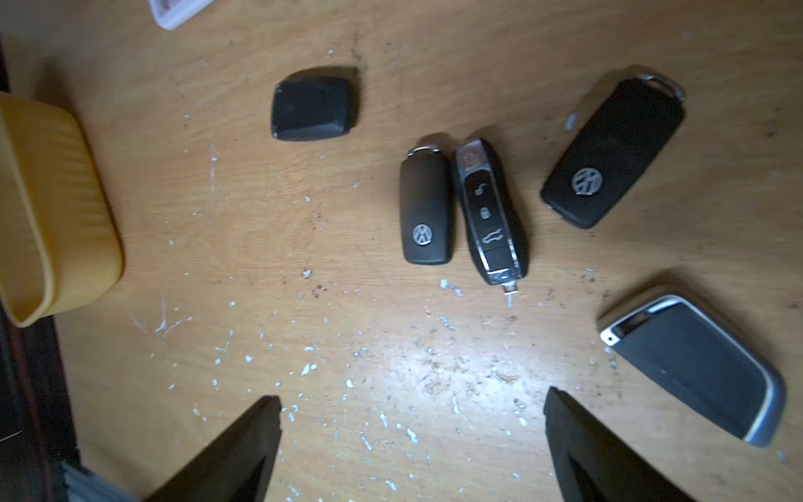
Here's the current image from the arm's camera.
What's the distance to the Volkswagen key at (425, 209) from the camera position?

0.170 m

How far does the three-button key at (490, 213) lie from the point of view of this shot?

0.152 m

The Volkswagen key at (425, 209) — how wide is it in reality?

0.034 m

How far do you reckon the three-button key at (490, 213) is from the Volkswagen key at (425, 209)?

0.039 m

